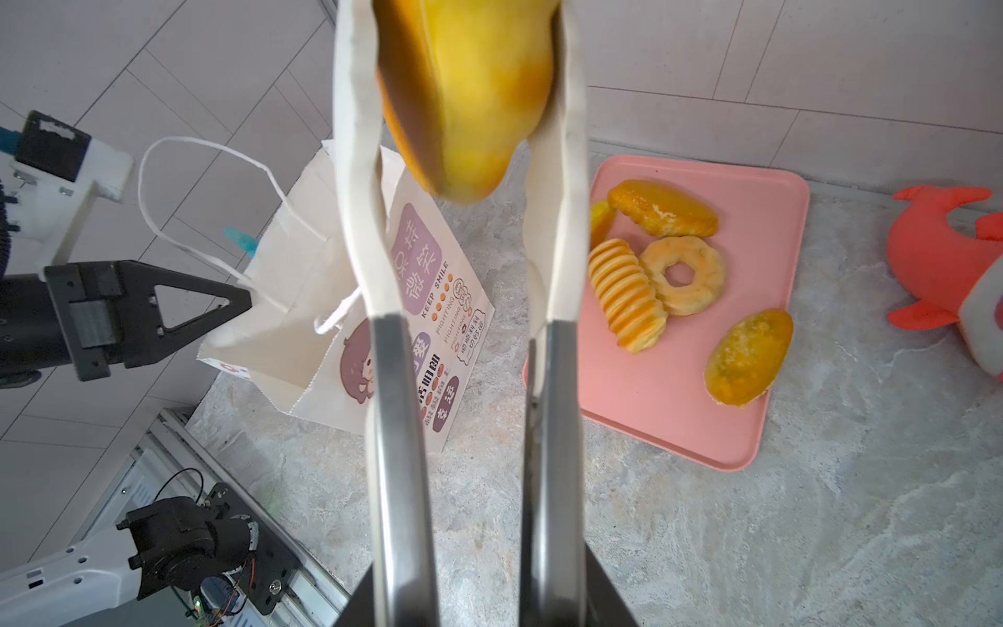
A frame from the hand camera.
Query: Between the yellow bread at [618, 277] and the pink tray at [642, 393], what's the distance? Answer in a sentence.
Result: The real-world distance between the yellow bread at [618, 277] and the pink tray at [642, 393] is approximately 0.136 meters.
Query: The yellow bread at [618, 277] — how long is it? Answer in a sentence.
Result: The estimate for the length of the yellow bread at [618, 277] is 0.141 meters.
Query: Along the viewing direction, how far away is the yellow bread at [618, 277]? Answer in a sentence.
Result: The picture puts the yellow bread at [618, 277] at a depth of 0.437 meters.
